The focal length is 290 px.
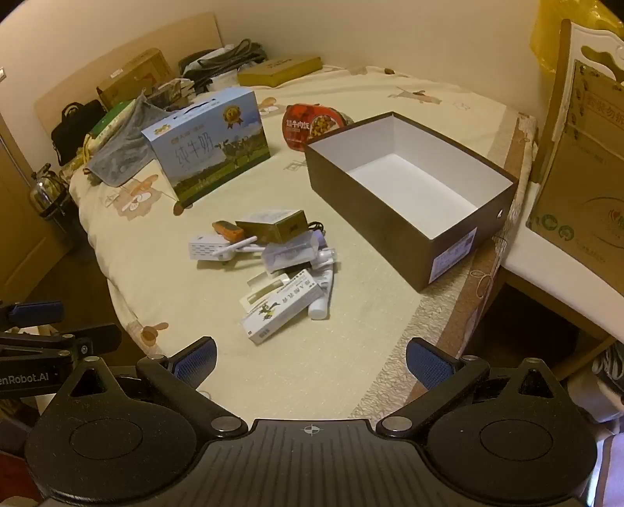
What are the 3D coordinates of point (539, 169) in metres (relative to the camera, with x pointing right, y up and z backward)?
(0.652, 0.288, -0.607)

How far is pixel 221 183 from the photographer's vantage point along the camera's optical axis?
0.705 metres

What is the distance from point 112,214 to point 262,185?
0.504 m

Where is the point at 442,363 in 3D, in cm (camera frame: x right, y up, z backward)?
(4.8, -3.4, -9.5)

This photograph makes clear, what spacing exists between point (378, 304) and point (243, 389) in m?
0.237

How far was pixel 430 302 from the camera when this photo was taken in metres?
0.422

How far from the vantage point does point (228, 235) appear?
1.664 ft

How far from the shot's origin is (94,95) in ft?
3.760

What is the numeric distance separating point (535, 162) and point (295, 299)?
0.770 metres

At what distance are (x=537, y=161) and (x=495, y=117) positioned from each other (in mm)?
280

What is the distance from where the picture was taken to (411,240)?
381 millimetres

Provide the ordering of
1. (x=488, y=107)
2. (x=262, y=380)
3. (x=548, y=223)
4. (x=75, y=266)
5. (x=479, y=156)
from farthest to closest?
1. (x=75, y=266)
2. (x=488, y=107)
3. (x=548, y=223)
4. (x=479, y=156)
5. (x=262, y=380)

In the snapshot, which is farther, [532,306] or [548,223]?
[532,306]

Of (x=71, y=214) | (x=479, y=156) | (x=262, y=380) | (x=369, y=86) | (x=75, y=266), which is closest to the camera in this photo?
(x=262, y=380)

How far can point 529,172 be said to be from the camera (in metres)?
0.569

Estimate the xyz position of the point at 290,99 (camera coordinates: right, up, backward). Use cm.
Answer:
(-8.3, 68.6, -102.8)

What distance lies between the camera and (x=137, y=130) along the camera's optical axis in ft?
3.370

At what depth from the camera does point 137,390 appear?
72 mm

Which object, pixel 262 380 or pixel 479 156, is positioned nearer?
pixel 262 380

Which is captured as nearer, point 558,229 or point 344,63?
point 558,229

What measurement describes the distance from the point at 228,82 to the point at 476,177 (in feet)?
4.653

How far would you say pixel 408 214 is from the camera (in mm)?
542

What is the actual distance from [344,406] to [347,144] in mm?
520
